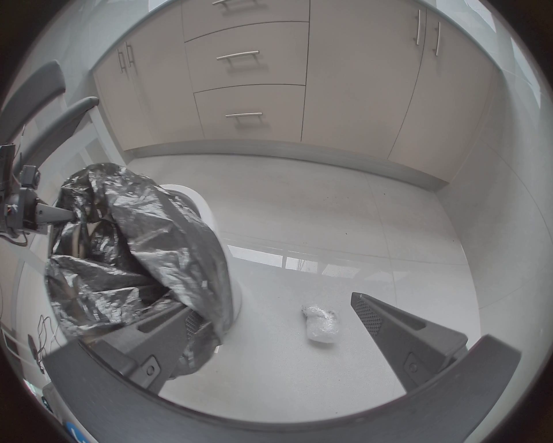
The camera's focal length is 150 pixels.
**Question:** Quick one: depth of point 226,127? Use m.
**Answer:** Approximately 0.562 meters.

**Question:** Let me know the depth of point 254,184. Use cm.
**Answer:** It's roughly 57.4 centimeters from the lens.

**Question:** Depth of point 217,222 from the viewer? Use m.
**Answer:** Maybe 0.459 meters.

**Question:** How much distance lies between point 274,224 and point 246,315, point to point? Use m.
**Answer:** ~0.263 meters

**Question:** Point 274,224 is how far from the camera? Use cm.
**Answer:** Approximately 45.5 centimeters.

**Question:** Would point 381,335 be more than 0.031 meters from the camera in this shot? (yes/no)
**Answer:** Yes.

